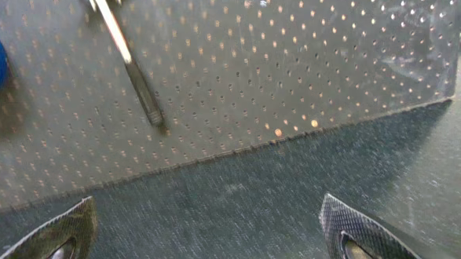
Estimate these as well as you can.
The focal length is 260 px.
Would the black rubber handle remain out ahead of the end effector after it moves 300 millimetres forward? Answer yes or no. Answer: no
Say whether the arm needs to shift left or right to align with the black rubber handle. Answer: left
How far in front of the end effector tip, along its axis, is the pegboard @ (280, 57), in millimeters? Leave out the unit. Answer: 244
